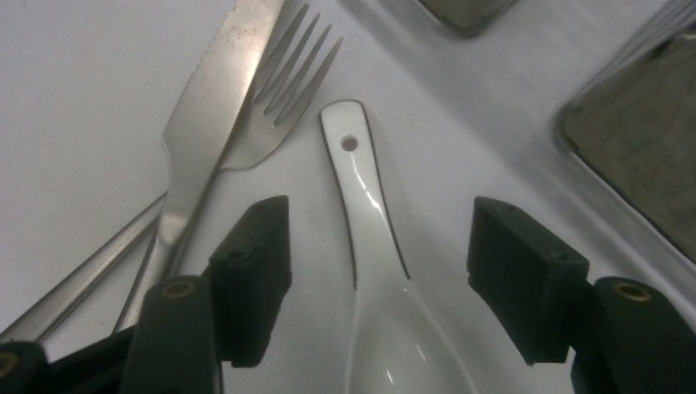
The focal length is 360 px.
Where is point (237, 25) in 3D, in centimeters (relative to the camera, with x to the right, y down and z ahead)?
(-4.0, -6.3, 13.0)

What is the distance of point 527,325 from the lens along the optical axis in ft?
0.24

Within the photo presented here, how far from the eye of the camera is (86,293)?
0.427ft

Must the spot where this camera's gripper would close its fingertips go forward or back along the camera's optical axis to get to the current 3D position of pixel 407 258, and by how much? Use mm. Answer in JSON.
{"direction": "forward", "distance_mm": 19}

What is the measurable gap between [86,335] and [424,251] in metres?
0.13

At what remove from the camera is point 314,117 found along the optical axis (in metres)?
0.14

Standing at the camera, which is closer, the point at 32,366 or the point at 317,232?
the point at 32,366

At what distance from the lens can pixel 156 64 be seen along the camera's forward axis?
0.14 metres

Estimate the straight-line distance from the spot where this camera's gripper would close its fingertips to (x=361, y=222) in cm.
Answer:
0.9

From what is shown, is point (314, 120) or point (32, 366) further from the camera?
point (314, 120)

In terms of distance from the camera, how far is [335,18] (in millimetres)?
142

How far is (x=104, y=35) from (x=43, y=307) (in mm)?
108

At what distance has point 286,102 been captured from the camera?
5.29 inches

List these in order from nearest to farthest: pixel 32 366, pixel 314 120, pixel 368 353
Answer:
1. pixel 32 366
2. pixel 368 353
3. pixel 314 120

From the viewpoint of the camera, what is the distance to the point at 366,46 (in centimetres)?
14.0

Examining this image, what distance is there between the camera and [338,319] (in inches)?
5.07

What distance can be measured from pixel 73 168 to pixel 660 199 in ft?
0.71

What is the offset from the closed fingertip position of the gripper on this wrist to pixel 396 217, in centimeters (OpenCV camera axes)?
(0.9, 0.1, 2.0)

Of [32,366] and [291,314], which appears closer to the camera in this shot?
[32,366]

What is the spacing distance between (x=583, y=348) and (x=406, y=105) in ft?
0.32

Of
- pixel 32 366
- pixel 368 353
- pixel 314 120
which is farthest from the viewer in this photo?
pixel 314 120

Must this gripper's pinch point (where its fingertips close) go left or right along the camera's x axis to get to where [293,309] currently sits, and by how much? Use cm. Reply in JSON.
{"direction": "left", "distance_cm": 2.9}

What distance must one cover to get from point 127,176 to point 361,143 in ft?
0.30

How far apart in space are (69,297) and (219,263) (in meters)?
0.10

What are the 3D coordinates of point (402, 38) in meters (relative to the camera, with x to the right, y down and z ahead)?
(0.022, -0.062, 0.140)

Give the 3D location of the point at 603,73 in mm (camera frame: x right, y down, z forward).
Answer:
(97, -47, 134)

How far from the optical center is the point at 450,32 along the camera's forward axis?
0.14 meters
